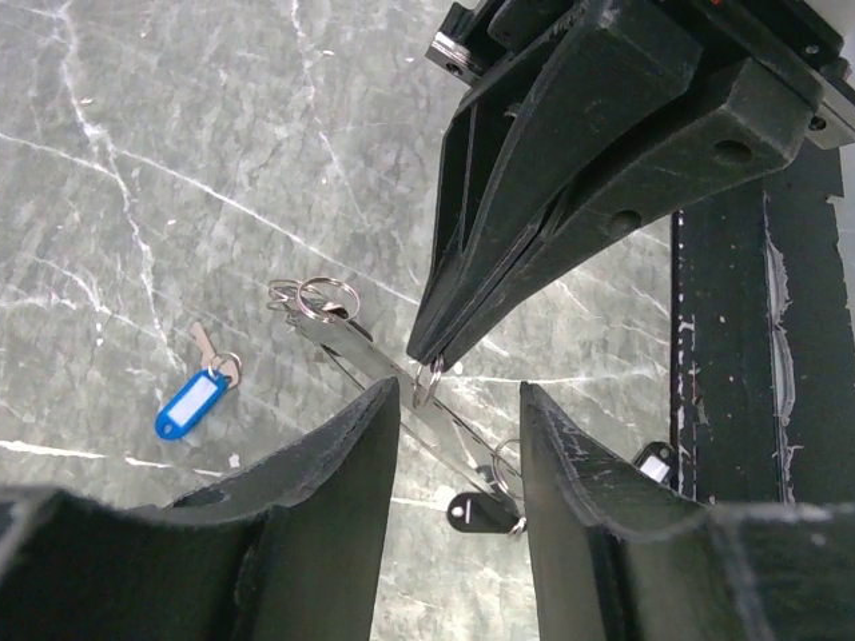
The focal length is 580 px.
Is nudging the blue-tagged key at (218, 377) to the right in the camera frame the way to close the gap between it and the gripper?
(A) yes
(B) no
A
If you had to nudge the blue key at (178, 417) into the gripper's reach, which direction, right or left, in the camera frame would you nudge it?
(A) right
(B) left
A
